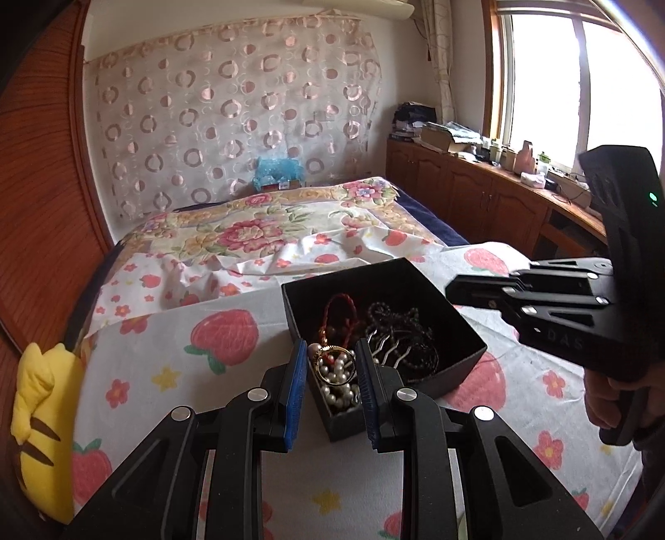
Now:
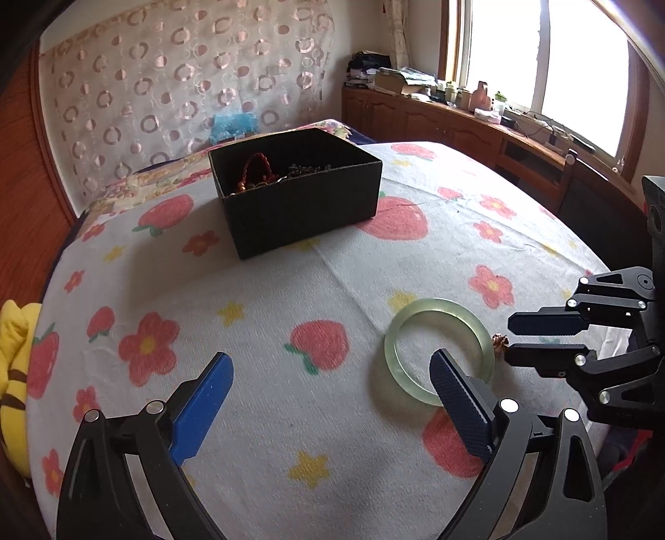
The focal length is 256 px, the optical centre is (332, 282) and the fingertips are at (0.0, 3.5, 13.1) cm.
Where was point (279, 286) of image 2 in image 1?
[374, 476]
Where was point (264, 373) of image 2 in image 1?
out of view
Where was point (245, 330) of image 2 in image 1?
[343, 519]
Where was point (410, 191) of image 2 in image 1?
[490, 336]
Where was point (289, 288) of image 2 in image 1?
[384, 478]
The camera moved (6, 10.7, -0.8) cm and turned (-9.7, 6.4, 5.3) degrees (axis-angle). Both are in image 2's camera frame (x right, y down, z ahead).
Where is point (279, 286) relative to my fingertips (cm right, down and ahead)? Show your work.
Same point in image 1: (374, 476)
Lens distortion: too large to triangulate
Depth by eye: about 17.5 cm
Right of the camera = (x - centre x) * depth / focal length = (279 - 332) * 17.5 / 256 = -3.6 cm
Down from the camera = (y - centre y) * depth / focal length = (286 - 282) * 17.5 / 256 = 0.3 cm
From the fingertips = (right, down, depth) - fingertips = (-3.6, 0.3, 17.5) - (0.0, 3.5, 13.1) = (-3.6, -3.2, 4.4) cm
Would closing now pinch that exact spot? no
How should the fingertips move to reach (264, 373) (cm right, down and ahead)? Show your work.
Same point in image 1: out of view, so can't triangulate
Depth by eye: about 13.2 cm
Right of the camera: about -3.7 cm
Down from the camera: about 5.0 cm
From the fingertips = (right, down, depth) - fingertips = (-3.7, 5.0, 13.2) - (0.0, 3.5, 13.1) = (-3.7, 1.5, 0.1) cm
Would closing now pinch that exact spot? maybe
